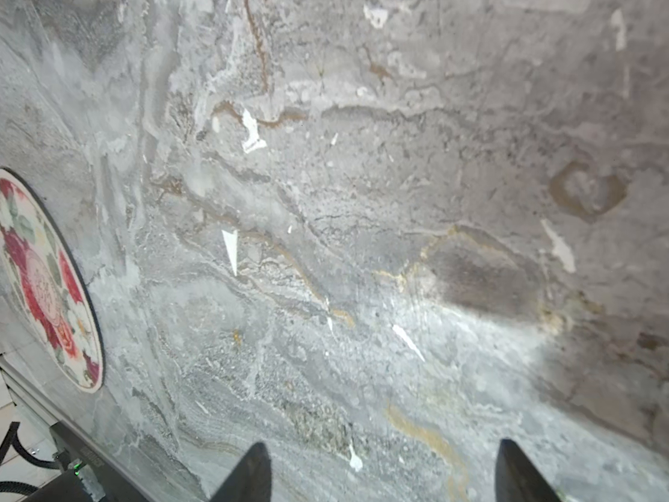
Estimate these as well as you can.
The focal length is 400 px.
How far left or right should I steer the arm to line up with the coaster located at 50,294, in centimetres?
27.2 left
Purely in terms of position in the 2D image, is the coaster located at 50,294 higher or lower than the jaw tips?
higher
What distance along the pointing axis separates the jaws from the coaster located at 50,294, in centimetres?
20.3
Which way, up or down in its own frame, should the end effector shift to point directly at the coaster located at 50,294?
down
